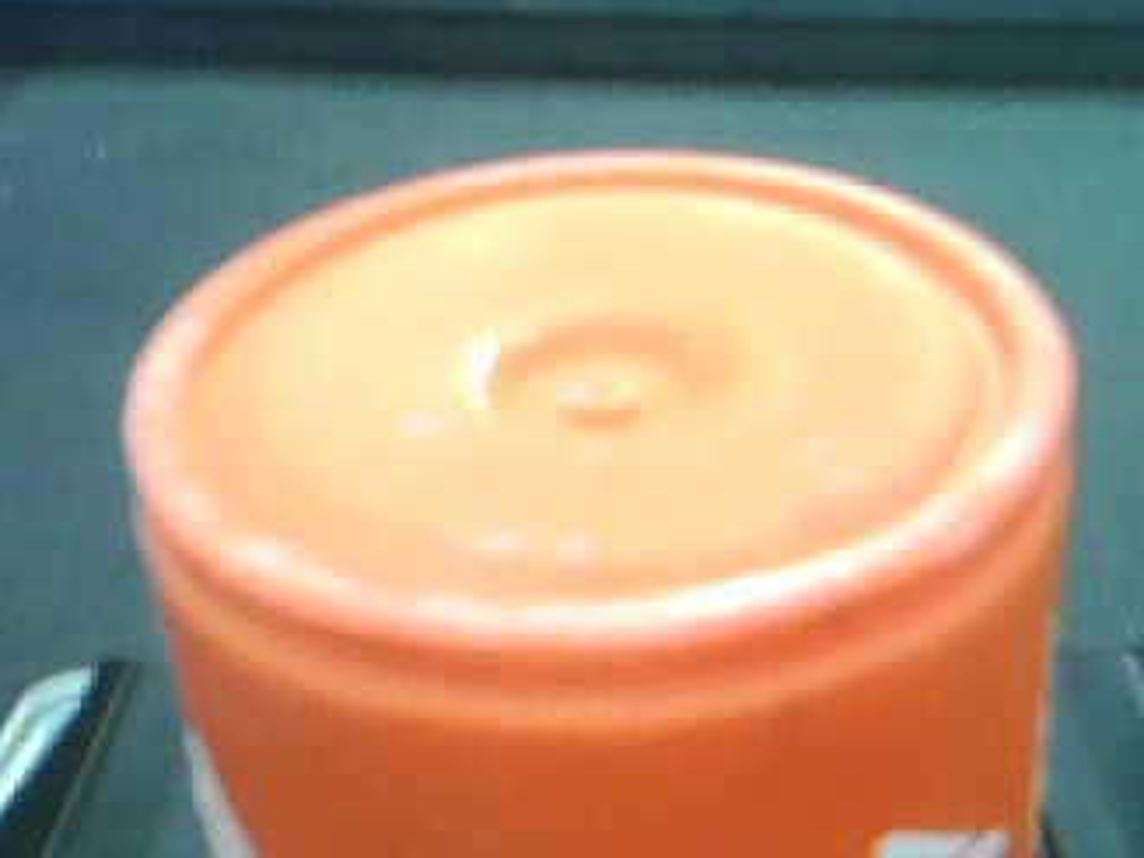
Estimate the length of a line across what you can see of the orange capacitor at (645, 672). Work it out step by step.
Real size ≈ 3.9 cm
Opposite edges: (176, 672), (1051, 672)
Size in the image = 1051 - 176 = 875 px
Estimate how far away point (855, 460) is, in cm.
7.3
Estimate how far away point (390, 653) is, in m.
0.067
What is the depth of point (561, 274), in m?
0.088
